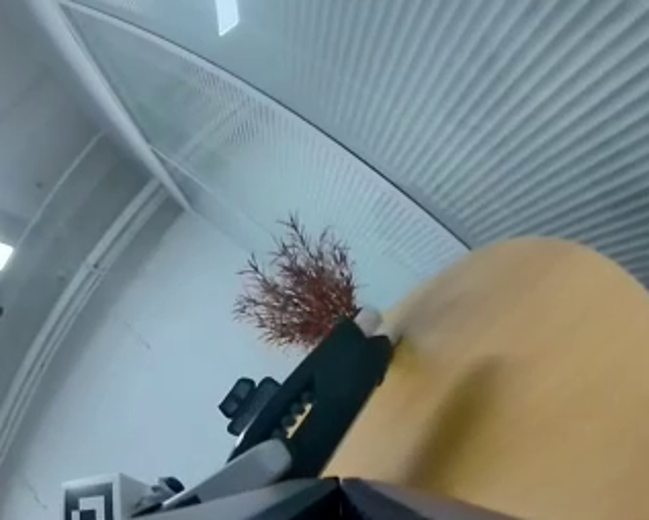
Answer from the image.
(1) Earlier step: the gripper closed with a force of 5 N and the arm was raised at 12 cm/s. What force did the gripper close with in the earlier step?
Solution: 5 N
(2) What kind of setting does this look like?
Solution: an indoor room with pale walls
(3) Distance from camera to pixel <439, 473>: does it exceed 120 mm?
Solution: Yes
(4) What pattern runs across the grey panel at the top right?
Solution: stripes
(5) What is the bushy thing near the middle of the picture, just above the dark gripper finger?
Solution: a reddish-brown sprig of plant
(6) How far does the point @ <336, 383> lie from the point of view of this shot, in mm? Leave out the unit.
Solution: 208
